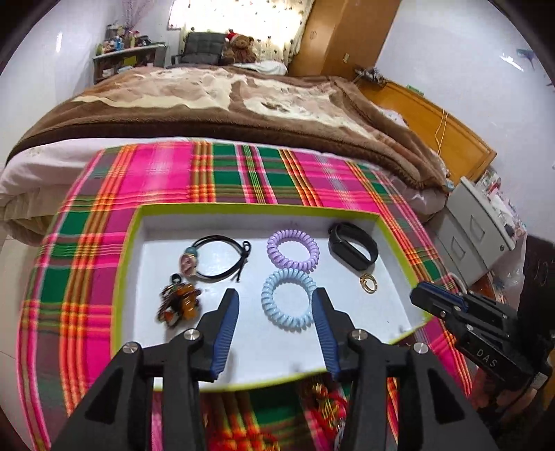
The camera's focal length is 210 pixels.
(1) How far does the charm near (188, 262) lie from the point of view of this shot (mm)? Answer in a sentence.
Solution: The distance from the camera to the charm near (188, 262) is 167 mm.
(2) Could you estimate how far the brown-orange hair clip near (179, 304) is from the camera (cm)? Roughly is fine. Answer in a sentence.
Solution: The distance from the camera to the brown-orange hair clip near (179, 304) is 14 cm.
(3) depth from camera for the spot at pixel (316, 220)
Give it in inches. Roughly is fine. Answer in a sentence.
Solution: The camera is separated from the spot at pixel (316, 220) by 9 in.
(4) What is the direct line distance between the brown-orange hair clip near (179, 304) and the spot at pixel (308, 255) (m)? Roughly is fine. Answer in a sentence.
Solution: A straight line from the brown-orange hair clip near (179, 304) to the spot at pixel (308, 255) would be 0.14 m long.
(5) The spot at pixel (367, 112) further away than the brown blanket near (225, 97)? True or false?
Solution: True.
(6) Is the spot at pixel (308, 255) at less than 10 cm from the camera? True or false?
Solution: False.
